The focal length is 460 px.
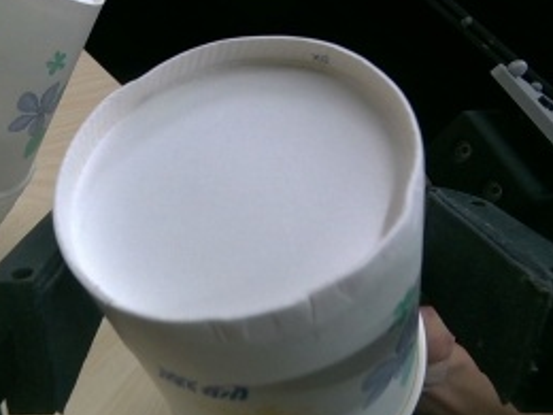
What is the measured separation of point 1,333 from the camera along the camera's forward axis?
2.43 inches

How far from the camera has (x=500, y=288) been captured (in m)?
0.075

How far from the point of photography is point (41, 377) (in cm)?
6.6

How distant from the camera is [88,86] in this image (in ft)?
1.647

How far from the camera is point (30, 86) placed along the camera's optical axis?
0.460 feet

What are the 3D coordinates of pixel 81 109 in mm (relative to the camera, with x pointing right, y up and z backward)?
(-202, 101, -455)

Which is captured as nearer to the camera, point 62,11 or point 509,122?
point 62,11

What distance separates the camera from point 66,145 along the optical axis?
1.294ft

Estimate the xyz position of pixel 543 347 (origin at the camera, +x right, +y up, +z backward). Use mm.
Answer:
(37, -19, -69)

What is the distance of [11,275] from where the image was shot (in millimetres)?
63

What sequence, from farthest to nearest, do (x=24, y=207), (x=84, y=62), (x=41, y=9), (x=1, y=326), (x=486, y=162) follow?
(x=84, y=62) > (x=24, y=207) > (x=486, y=162) > (x=41, y=9) > (x=1, y=326)

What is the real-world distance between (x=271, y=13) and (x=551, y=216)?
0.783m

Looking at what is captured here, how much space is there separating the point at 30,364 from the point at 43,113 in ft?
0.378

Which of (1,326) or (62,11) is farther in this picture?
(62,11)

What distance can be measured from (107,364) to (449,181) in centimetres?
21.6

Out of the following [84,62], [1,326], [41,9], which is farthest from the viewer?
[84,62]

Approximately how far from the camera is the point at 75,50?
14.8 centimetres

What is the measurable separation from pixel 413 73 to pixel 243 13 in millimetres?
333

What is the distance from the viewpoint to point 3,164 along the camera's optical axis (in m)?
0.154

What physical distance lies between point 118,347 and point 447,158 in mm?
222

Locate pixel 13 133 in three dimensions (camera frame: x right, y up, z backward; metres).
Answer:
(-0.090, 0.025, -0.147)

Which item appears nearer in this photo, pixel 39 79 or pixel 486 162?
pixel 39 79
